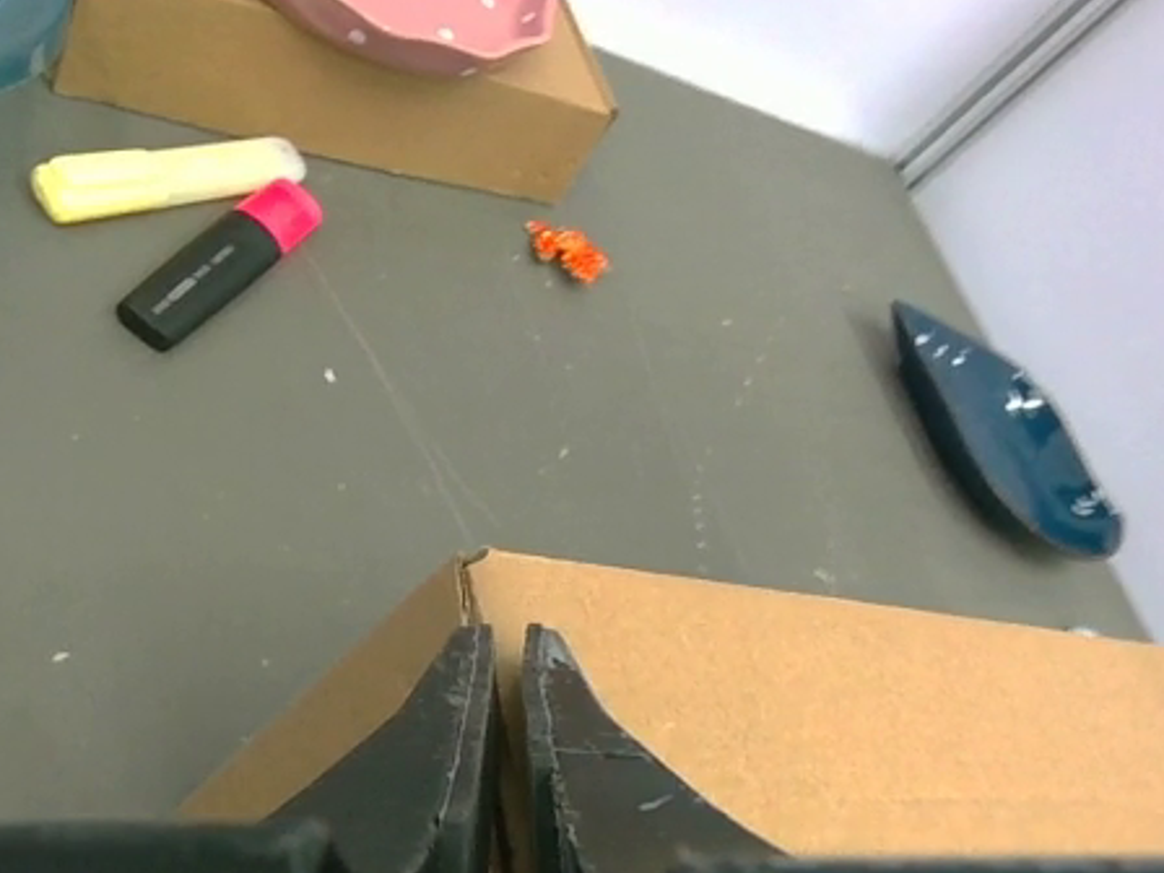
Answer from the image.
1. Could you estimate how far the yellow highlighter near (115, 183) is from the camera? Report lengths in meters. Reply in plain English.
The distance from the camera to the yellow highlighter near (115, 183) is 0.379 m.
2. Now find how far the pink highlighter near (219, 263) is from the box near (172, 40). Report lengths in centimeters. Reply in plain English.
The pink highlighter near (219, 263) lies at a distance from the box near (172, 40) of about 9.5 cm.
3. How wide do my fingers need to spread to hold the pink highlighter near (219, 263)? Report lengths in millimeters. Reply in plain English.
The width across the pink highlighter near (219, 263) works out to 25 mm.
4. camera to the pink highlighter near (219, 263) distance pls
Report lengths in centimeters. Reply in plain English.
Looking through the camera, the pink highlighter near (219, 263) is about 38.7 cm away.
